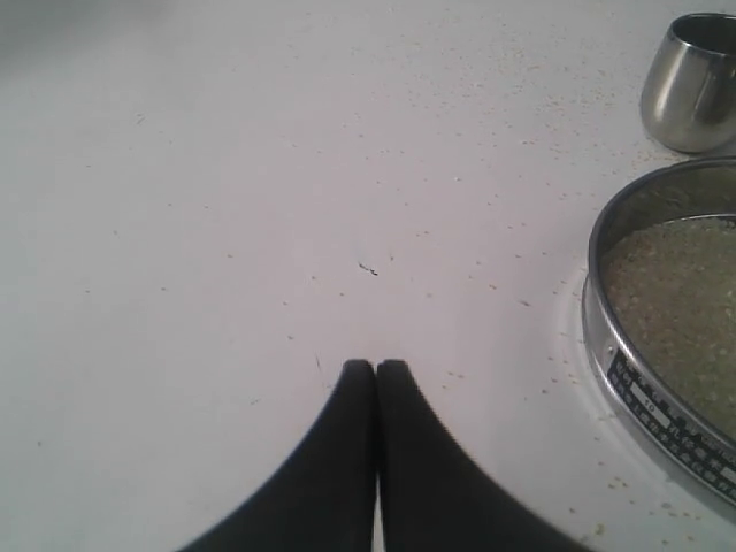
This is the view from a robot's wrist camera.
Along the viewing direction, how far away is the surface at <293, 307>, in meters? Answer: 0.308 meters
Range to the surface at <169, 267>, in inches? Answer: 13.1 inches
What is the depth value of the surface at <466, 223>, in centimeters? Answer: 35.5 centimeters
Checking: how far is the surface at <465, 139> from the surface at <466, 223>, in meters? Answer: 0.097 meters
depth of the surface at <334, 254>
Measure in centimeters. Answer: 33.7 centimeters
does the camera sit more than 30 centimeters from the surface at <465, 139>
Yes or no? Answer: yes
